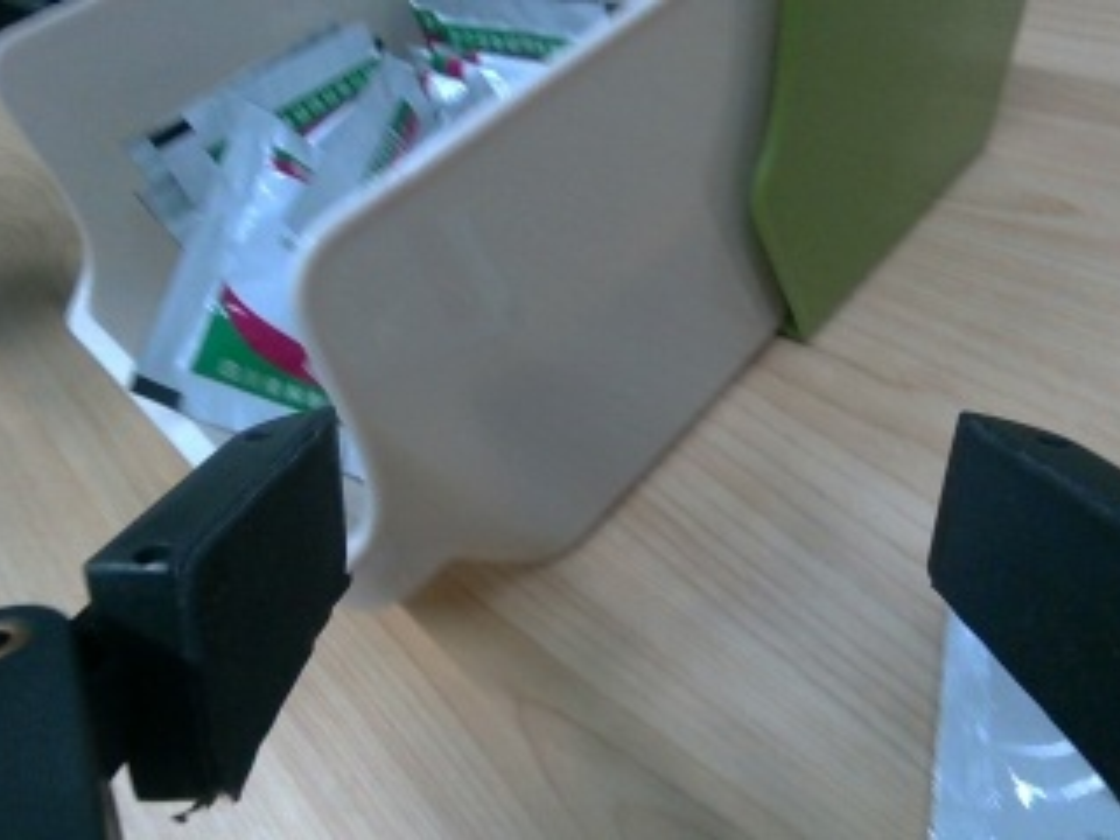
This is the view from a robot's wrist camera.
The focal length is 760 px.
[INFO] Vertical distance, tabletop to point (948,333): 0 cm.
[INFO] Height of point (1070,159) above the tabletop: 0 cm.
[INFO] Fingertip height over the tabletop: 7 cm.
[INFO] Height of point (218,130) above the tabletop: 8 cm.
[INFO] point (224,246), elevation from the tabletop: 7 cm.
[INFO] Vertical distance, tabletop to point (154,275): 5 cm.
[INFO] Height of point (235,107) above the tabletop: 8 cm.
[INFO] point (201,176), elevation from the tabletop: 7 cm.
